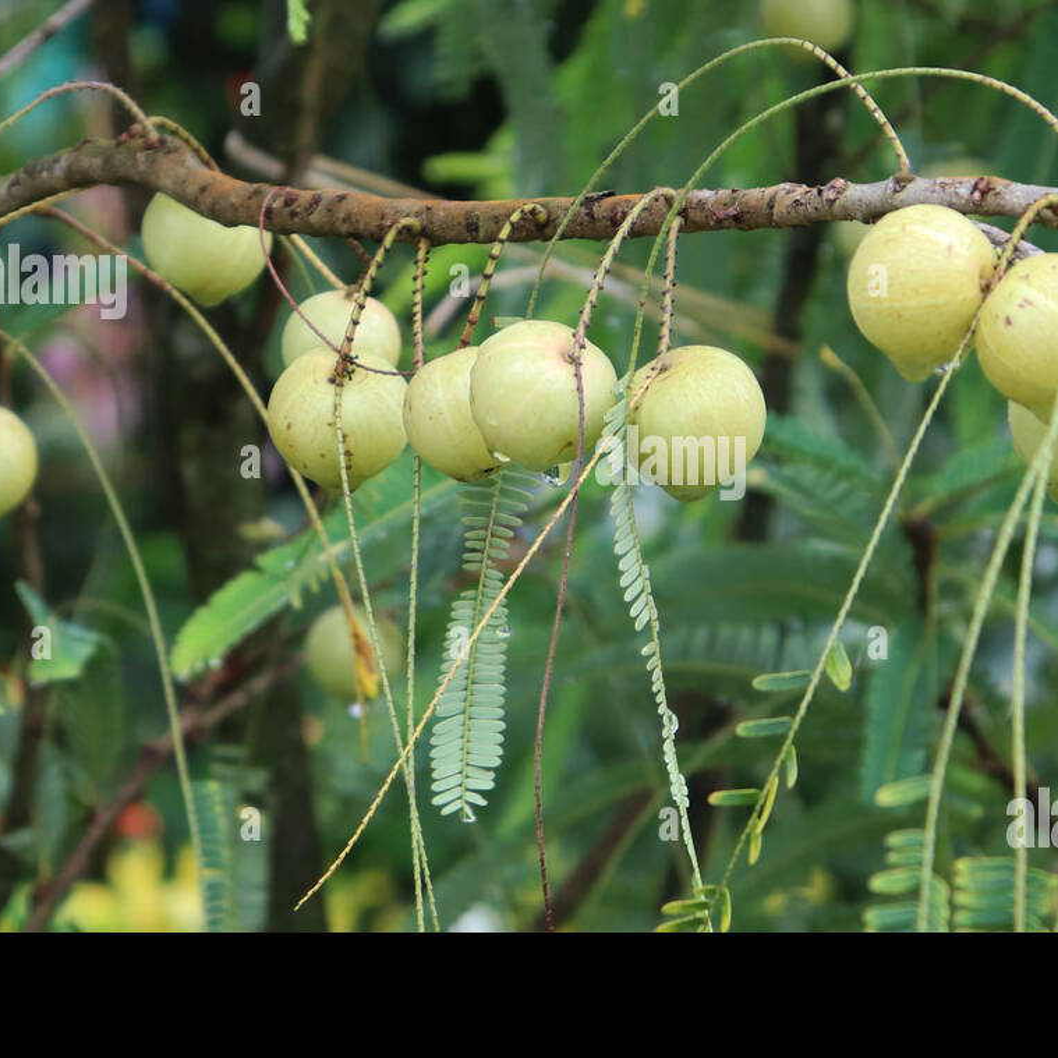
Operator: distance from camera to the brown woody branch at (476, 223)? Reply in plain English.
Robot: I'd estimate 42.9 cm.
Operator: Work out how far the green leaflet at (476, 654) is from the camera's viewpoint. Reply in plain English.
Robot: Maybe 43.6 cm.
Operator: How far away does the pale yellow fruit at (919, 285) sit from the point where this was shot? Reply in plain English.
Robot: Roughly 38.4 cm.
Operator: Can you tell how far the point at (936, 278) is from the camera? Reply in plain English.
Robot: Looks like 38.3 cm.
